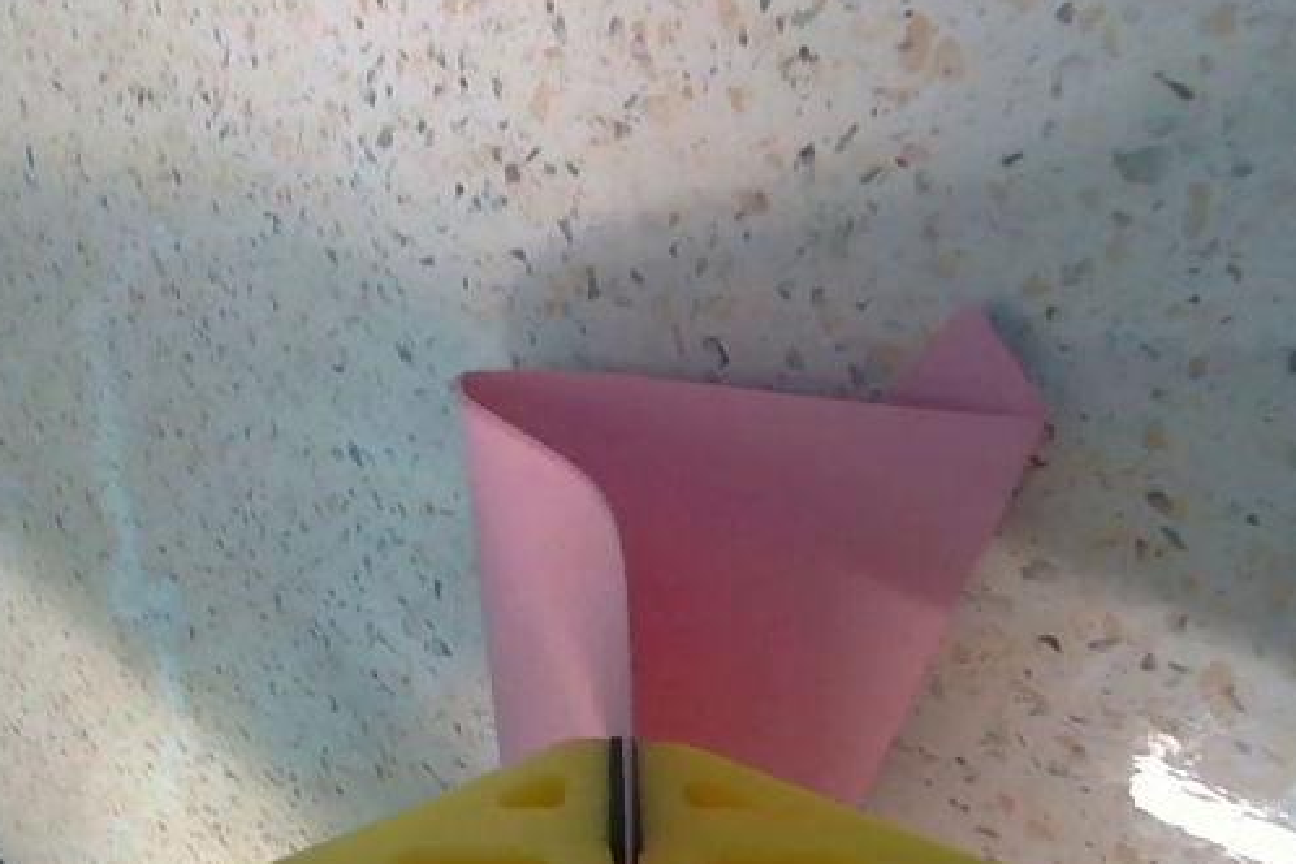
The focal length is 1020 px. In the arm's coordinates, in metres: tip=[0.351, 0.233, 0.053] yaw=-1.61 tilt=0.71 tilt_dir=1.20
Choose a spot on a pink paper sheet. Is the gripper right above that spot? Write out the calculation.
Pink paper sheet: at (724, 571)
Spot straight below the gripper: (824, 642)
Offset right in the picture ≈ -0.011 m
Offset up in the picture ≈ 0.008 m
Picture right, in the arm's axes = (cos(yaw), sin(yaw)) = (cos(-1.61), sin(-1.61)) = (-0.039, -0.999)
Picture up, in the arm's axes = (-sin(yaw), cos(yaw)) = (0.999, -0.039)
Move = offset right × picture right + offset up × picture up = -0.011 × (-0.039, -0.999) + 0.008 × (0.999, -0.039) = (0.008, 0.011) m
Goal = tip + move = (0.351, 0.233) + (0.008, 0.011) = (0.359, 0.244) m
Distance to move = √(0.008² + 0.011²) = 0.014 m
Lined up (within 0.02 m)? 0.014 < 0.02, so yes
